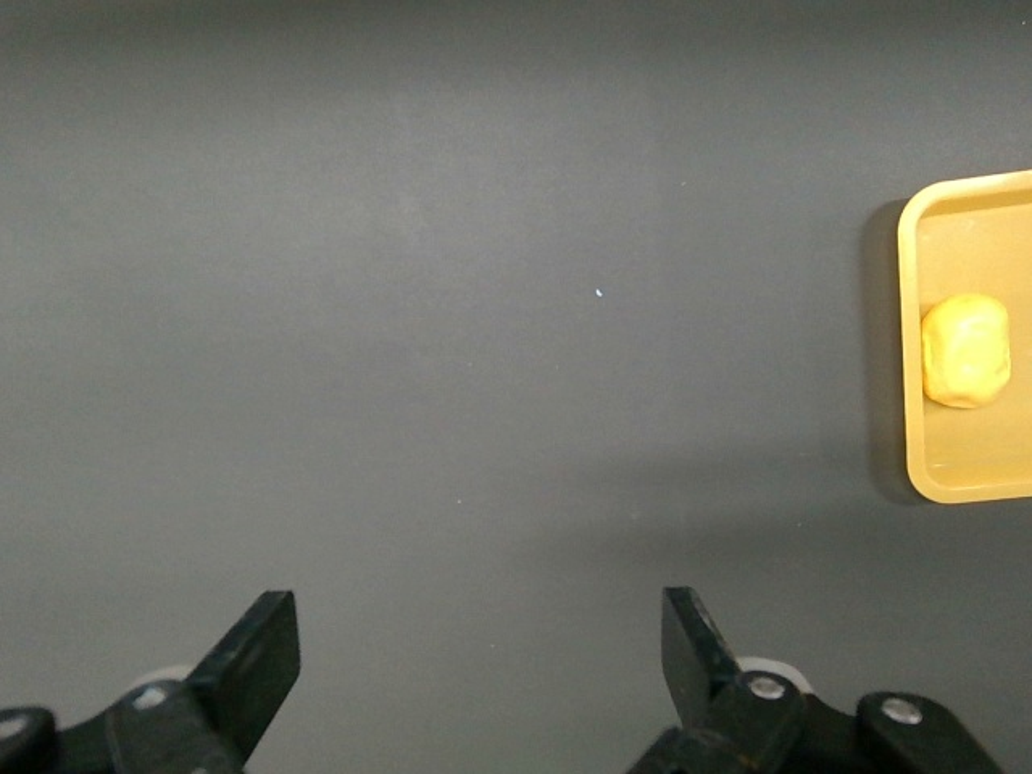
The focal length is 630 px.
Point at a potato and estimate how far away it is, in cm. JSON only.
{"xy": [965, 352], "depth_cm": 48.2}
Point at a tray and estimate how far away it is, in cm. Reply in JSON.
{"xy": [907, 323], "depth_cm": 50.6}
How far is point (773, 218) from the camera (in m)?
0.523
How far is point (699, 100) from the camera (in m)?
0.514
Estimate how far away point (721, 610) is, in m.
0.573
